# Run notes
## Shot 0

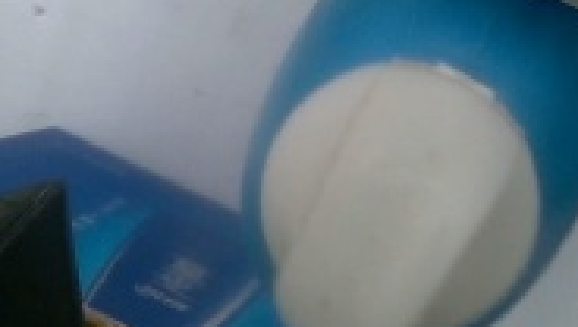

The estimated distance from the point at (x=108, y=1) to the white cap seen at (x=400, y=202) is 13.2 inches.
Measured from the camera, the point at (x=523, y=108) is 3.5 inches away.
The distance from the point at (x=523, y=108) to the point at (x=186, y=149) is 12.4 inches.
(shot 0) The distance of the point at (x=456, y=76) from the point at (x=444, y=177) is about 0.6 inches.
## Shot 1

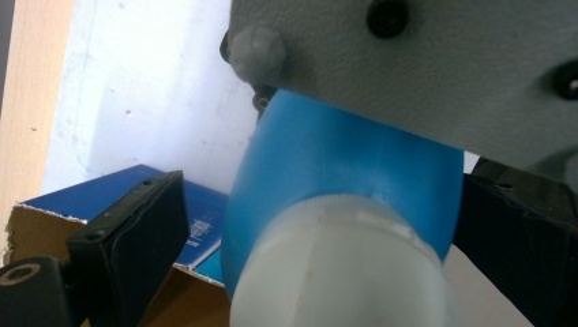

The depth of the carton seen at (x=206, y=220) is 11.7 inches.
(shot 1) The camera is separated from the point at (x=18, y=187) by 16.5 inches.
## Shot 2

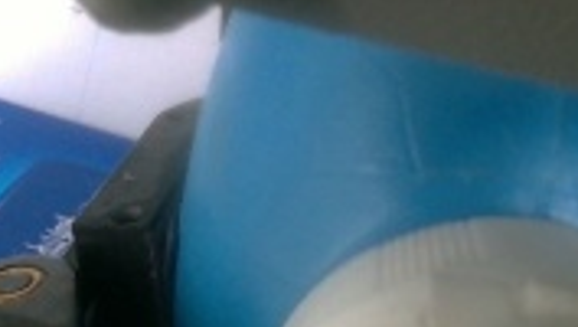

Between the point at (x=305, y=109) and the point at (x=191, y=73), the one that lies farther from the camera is the point at (x=191, y=73).
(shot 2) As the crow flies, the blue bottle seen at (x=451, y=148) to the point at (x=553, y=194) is 0.4 inches.
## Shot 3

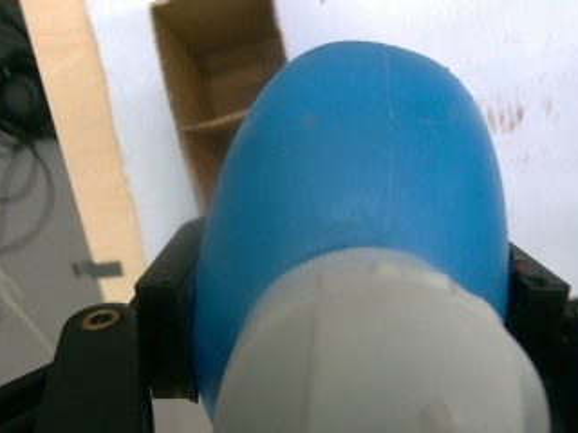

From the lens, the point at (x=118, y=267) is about 21.0 inches away.
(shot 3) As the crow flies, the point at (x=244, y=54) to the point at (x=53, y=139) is 39.4 inches.
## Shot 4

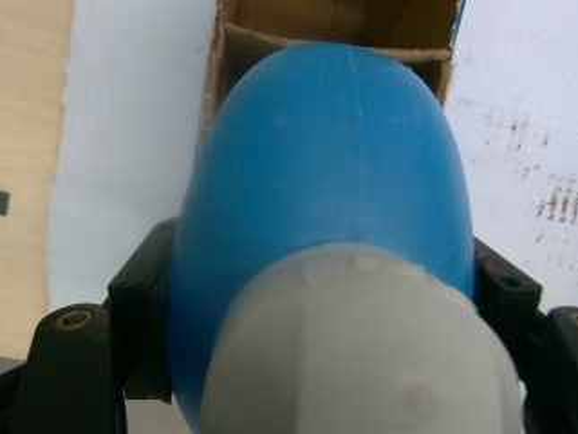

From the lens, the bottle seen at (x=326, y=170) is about 2.8 inches away.
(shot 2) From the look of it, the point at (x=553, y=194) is 2.5 inches from the camera.
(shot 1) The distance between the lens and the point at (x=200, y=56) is 13.6 inches.
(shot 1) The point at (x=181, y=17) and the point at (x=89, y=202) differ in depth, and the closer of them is the point at (x=89, y=202).
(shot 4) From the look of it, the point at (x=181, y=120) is 12.6 inches from the camera.
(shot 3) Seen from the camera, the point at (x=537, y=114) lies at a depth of 18.1 inches.
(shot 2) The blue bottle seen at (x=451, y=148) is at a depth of 2.5 inches.
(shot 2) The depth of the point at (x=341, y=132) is 2.7 inches.
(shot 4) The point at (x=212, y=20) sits 12.1 inches from the camera.
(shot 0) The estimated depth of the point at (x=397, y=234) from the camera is 3.2 inches.
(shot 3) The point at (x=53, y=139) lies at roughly 47.3 inches from the camera.
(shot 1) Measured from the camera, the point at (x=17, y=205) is 8.7 inches away.
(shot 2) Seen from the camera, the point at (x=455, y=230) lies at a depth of 2.4 inches.
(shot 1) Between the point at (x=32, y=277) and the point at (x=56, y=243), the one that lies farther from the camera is the point at (x=56, y=243).
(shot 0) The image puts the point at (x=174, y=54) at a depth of 15.1 inches.
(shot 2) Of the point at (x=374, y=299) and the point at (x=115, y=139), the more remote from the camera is the point at (x=115, y=139).
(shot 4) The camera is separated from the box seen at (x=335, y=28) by 12.2 inches.
